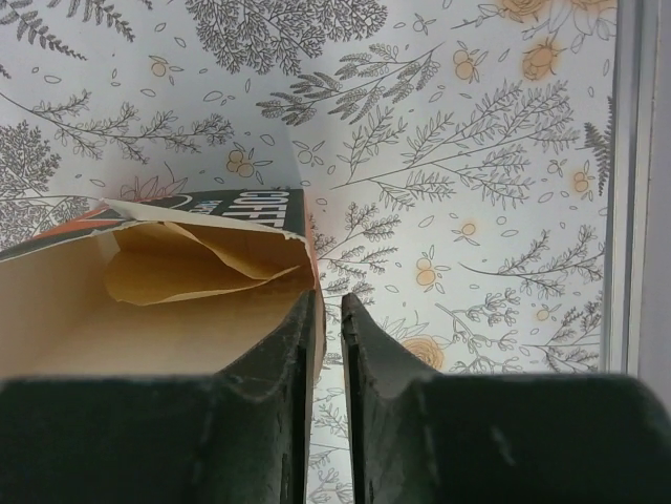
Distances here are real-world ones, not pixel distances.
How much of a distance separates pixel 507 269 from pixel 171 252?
0.722ft

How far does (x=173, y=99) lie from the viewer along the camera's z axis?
0.234 metres

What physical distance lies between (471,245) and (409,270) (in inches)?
1.76

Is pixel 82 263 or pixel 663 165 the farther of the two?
pixel 663 165

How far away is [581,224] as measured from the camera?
0.276m

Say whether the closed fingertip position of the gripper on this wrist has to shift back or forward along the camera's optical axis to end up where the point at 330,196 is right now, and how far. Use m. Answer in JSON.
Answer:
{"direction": "forward", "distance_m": 0.109}

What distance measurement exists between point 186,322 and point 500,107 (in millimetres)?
221

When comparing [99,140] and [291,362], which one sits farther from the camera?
[99,140]

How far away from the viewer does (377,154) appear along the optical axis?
25.2cm

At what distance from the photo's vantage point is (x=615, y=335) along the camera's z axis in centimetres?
31.0

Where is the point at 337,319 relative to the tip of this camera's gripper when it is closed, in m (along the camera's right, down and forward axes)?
(0.004, 0.028, 0.135)

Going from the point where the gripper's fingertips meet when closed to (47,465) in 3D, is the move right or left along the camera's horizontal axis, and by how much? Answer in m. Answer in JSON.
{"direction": "left", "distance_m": 0.019}

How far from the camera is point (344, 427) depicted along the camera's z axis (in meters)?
0.314

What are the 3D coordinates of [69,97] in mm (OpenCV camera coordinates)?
(-150, -88, 230)

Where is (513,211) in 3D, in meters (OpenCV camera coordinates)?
(0.118, -0.028, 0.270)

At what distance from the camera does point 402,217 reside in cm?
26.6

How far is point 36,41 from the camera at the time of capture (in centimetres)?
22.1

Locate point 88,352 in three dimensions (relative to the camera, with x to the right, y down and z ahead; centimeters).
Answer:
(-11.6, 4.7, 19.3)

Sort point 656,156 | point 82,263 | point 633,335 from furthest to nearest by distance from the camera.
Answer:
point 633,335 → point 656,156 → point 82,263

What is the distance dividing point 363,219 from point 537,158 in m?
0.117

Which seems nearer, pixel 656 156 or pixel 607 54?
pixel 607 54

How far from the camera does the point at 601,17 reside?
237mm

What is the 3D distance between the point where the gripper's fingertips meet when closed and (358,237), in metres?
0.123

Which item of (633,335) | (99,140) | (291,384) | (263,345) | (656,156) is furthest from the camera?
(633,335)

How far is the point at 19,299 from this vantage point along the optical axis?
17.1 cm

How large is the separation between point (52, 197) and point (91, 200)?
2.3cm

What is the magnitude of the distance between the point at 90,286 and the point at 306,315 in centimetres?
16.2
